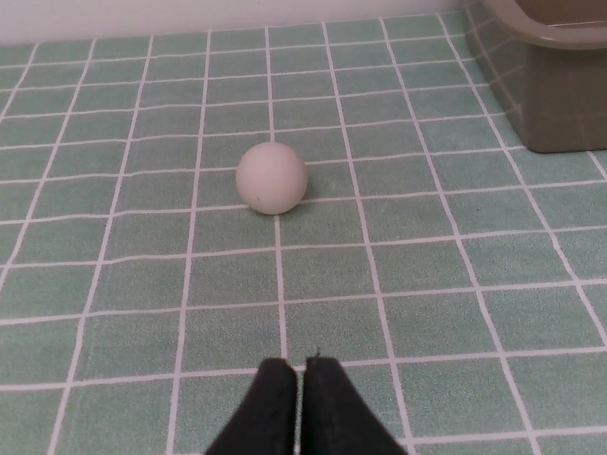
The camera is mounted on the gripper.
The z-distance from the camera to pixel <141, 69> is 505 mm.
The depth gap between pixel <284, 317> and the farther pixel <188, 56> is 210 mm.
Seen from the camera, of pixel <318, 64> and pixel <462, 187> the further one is pixel <318, 64>.
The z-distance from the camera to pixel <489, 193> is 384 mm.
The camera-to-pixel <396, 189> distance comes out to 387 mm.
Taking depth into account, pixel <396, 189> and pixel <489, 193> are 54 mm apart.
